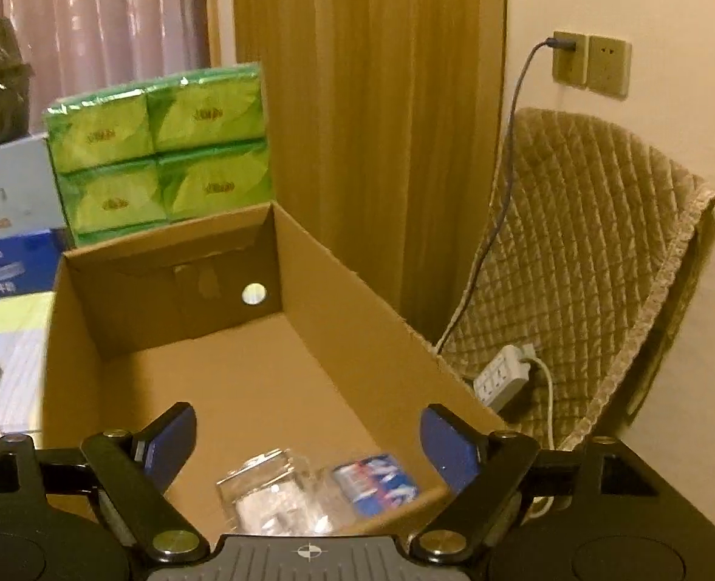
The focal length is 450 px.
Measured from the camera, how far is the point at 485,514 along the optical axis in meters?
0.064

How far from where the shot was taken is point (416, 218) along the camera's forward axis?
0.882 m

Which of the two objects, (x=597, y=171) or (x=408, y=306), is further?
(x=408, y=306)

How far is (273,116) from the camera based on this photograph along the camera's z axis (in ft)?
2.256

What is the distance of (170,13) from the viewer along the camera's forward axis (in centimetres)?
113.6

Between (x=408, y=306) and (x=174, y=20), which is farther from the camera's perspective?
(x=174, y=20)

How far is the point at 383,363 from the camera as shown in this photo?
297 millimetres

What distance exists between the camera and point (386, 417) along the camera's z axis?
1.033ft

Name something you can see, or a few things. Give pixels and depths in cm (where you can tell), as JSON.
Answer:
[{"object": "quilted chair", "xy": [583, 259], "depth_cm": 60.1}, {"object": "blue-and-white packet", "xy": [376, 481], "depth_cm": 27.5}, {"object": "box", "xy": [310, 271], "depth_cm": 37.8}, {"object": "clear plastic packet", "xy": [273, 496]}, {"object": "white power strip", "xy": [501, 383], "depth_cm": 69.8}]

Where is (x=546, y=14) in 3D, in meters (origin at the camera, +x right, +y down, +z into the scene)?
(0.335, -0.469, 0.625)

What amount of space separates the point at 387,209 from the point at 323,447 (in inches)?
23.07

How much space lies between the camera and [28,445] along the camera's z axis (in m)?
0.070

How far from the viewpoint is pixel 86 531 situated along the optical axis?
50mm

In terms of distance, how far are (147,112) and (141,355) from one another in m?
0.267

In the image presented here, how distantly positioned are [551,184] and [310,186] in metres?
0.404

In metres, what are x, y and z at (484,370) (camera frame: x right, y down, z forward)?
(0.218, 0.134, 0.746)

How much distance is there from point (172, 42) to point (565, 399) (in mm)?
1407

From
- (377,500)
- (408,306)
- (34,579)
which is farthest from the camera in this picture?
(408,306)
